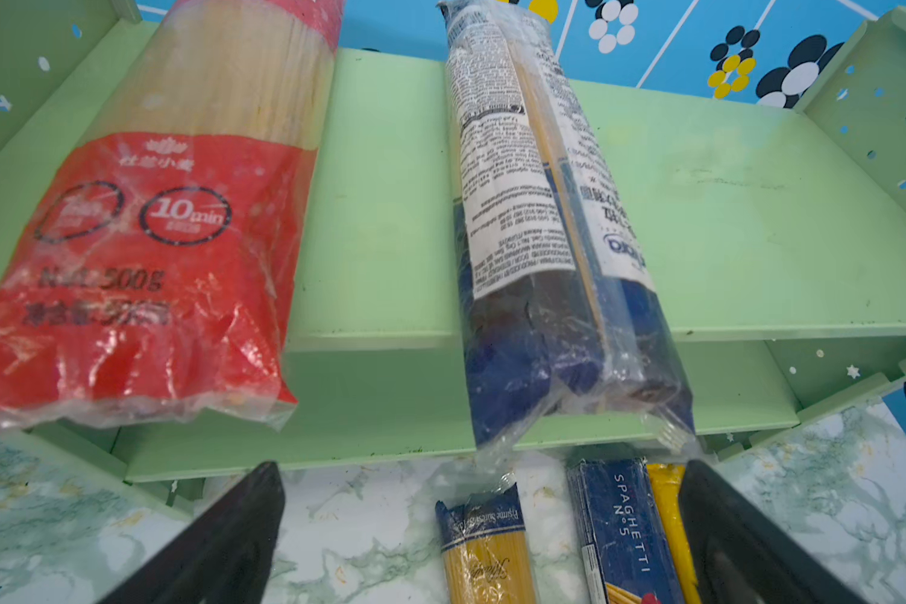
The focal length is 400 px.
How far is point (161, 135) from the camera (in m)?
0.128
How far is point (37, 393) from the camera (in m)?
0.089
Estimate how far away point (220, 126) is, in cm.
13.8
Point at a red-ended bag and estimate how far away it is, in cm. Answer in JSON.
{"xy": [130, 322], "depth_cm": 9.7}
